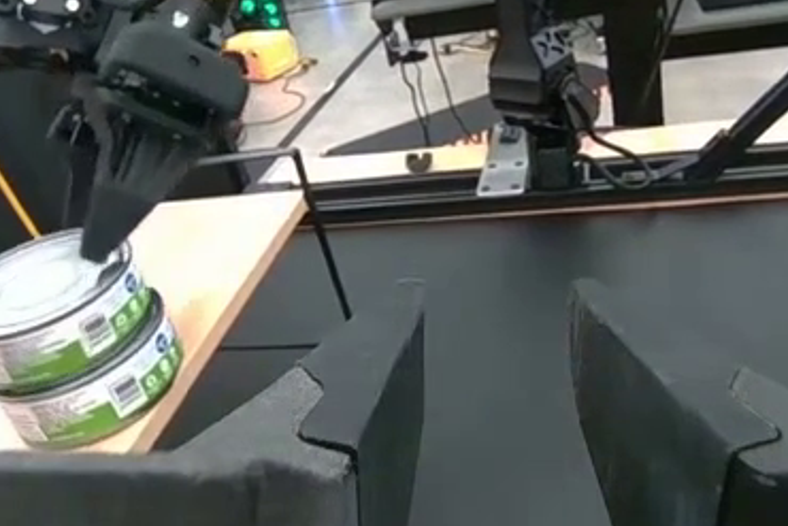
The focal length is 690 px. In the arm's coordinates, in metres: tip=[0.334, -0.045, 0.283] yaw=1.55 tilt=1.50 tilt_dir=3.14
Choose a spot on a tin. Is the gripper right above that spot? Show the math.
Tin: pixel (45, 311)
Going straight down, the gripper lands: below the image
Error right in the image ≈ -0.192 m
Error up in the image ≈ 0.156 m
Image right, in the arm's axes = (cos(yaw), sin(yaw)) = (cos(1.55), sin(1.55)) = (0.021, 1.000)
Image up, in the arm's axes = (-sin(yaw), cos(yaw)) = (-1.000, 0.021)
Move = error right × image right + error up × image up = -0.192 × (0.021, 1.000) + 0.156 × (-1.000, 0.021) = (-0.160, -0.189) m
New position = tip + move = (0.334, -0.045) + (-0.160, -0.189) = (0.174, -0.234) m
Length of the move = √((-0.160)² + (-0.189)²) = 0.248 m
Lined up (within 0.02 m)? 0.248 ≥ 0.02, so no
